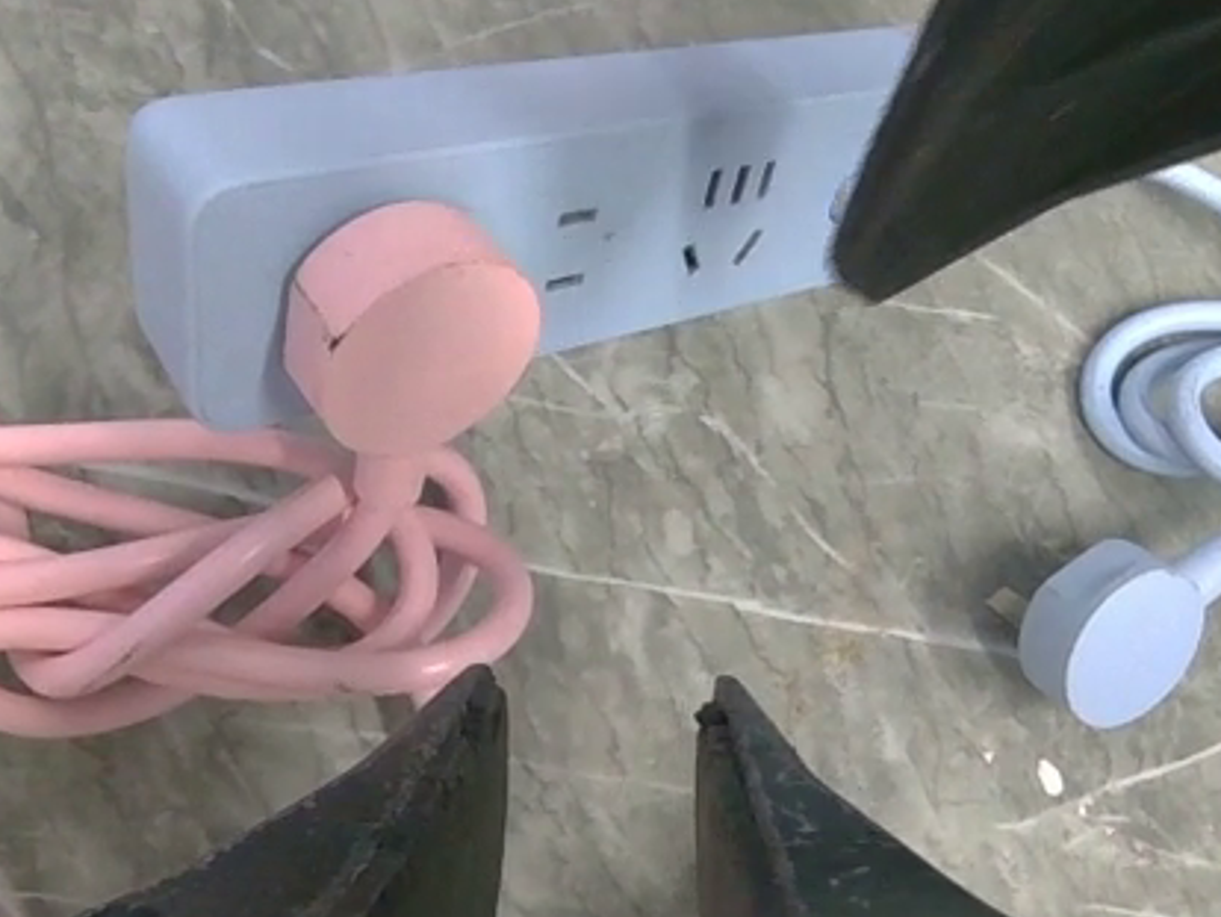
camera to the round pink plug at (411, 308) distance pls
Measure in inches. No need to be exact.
About 7 in.
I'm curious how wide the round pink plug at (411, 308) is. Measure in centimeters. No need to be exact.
Close to 3 cm.
